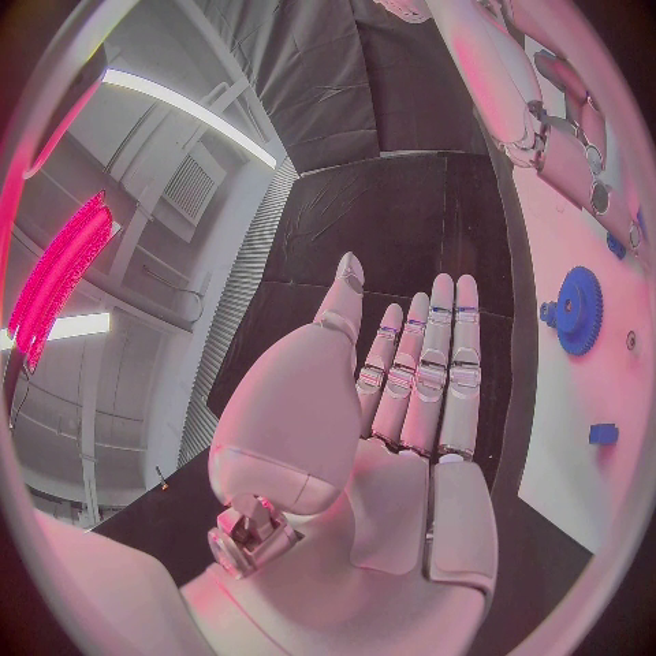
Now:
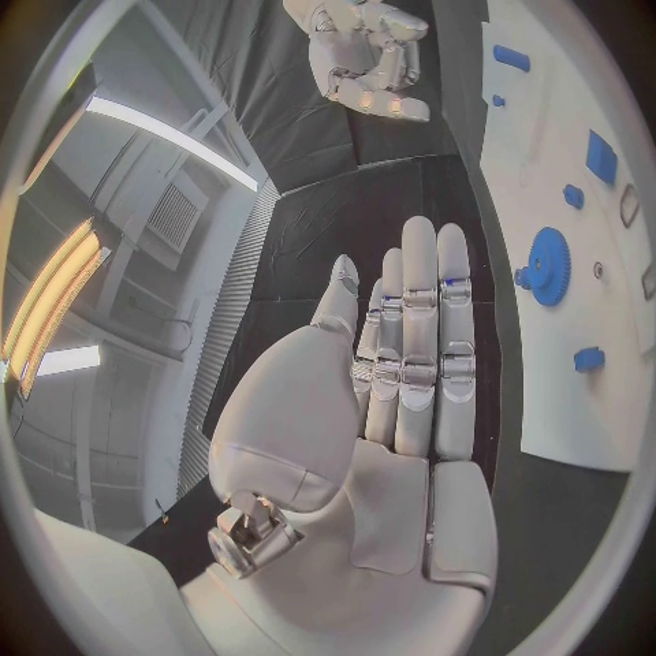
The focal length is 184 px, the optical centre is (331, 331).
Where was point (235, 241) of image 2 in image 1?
[251, 217]
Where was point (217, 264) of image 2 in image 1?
[232, 239]
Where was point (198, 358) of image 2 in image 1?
[208, 331]
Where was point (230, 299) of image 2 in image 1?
[242, 276]
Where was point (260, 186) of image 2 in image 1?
[278, 164]
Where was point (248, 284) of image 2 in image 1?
[260, 263]
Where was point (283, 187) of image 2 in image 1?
[302, 168]
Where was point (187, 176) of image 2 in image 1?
[205, 149]
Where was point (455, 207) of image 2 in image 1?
[479, 207]
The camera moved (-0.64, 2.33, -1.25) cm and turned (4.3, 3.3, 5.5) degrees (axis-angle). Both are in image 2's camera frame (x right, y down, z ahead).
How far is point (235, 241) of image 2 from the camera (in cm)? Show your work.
Same point in image 1: (251, 217)
Lens distortion: too large to triangulate
Depth ≈ 160.3 cm
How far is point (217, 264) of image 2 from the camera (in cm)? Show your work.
Same point in image 1: (232, 239)
Lens distortion: too large to triangulate
Depth ≈ 160.3 cm
